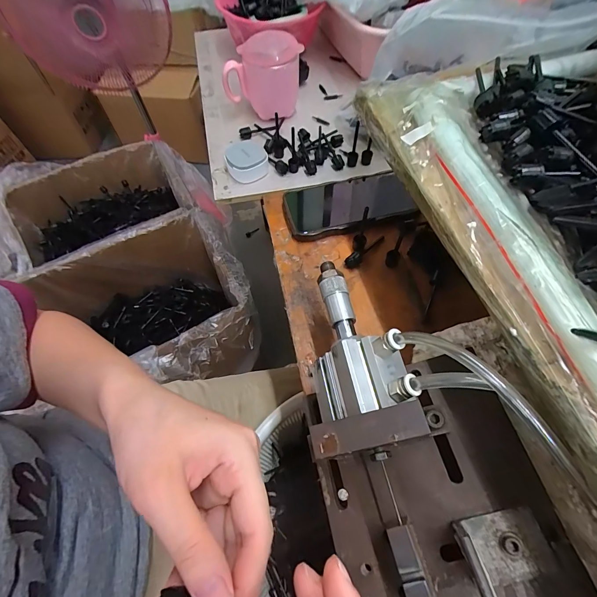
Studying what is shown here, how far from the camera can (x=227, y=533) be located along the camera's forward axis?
0.537 feet

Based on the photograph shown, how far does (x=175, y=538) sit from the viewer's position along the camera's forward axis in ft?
0.46

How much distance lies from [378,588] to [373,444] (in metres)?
0.11

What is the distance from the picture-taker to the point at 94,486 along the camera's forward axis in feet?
0.97

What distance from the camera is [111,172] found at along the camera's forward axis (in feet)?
3.02

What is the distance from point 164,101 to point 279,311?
3.051ft

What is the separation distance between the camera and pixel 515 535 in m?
0.20

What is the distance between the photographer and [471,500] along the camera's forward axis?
0.22 m

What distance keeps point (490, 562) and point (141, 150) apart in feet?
3.47

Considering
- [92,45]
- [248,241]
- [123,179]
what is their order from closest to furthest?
1. [92,45]
2. [123,179]
3. [248,241]

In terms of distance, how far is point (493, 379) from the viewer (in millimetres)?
183

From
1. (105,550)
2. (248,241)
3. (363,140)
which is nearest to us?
(105,550)

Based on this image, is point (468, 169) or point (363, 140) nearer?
point (468, 169)

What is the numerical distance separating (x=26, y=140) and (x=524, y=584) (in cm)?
193.2

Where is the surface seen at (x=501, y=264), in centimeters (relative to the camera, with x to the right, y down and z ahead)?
(12.3, -2.1, 19.5)

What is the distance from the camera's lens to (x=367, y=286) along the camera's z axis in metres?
0.36

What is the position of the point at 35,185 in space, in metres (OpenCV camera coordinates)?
(-0.710, -0.305, 0.868)

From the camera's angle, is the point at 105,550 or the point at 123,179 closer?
the point at 105,550

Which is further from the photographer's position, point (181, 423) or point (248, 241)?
point (248, 241)

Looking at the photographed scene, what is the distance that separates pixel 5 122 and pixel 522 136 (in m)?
1.82

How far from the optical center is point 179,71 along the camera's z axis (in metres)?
1.25

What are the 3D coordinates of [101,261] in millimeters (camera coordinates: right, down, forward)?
(-451, -84, 737)

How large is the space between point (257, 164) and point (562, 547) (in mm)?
459
